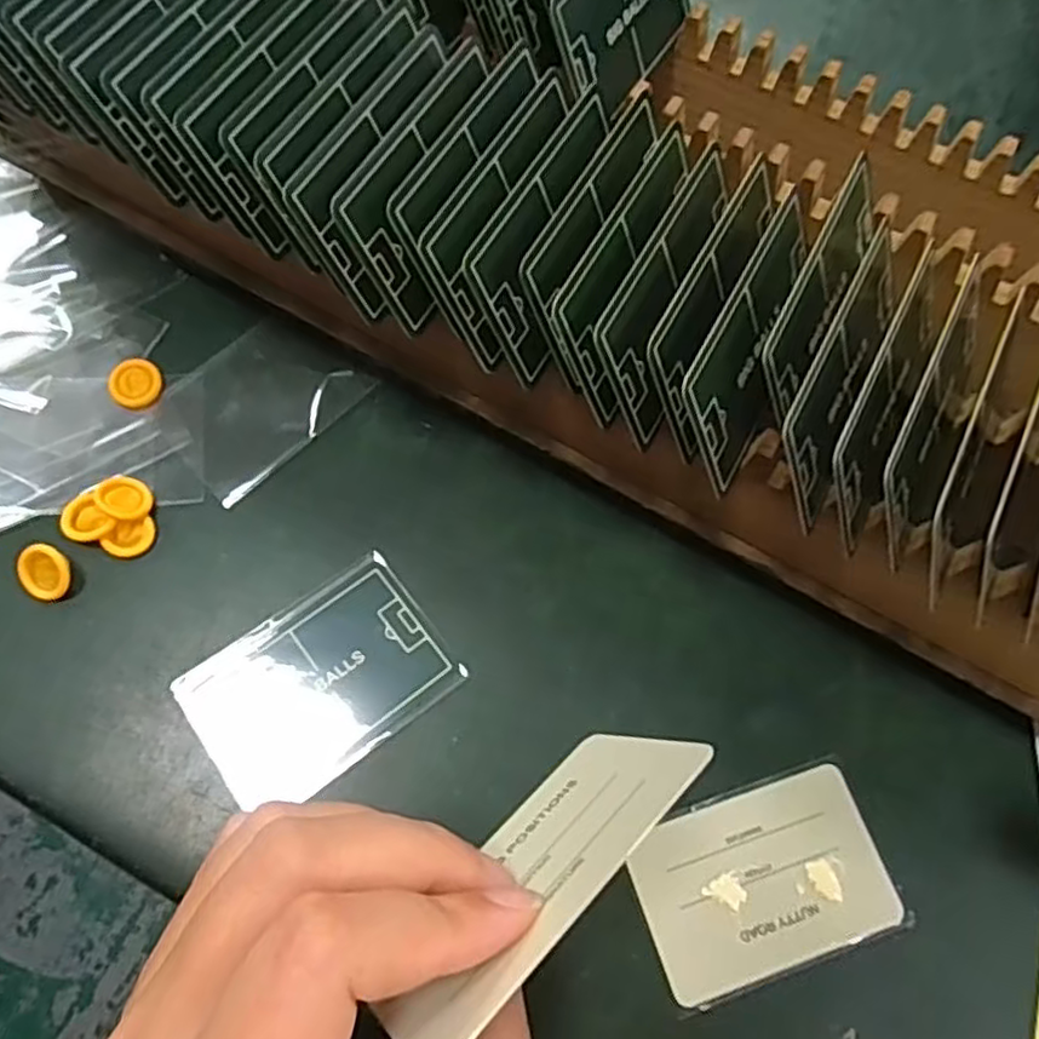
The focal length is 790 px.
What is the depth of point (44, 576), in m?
0.29
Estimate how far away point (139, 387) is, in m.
0.32
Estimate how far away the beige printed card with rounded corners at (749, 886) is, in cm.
26.8
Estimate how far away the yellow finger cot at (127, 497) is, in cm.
29.9
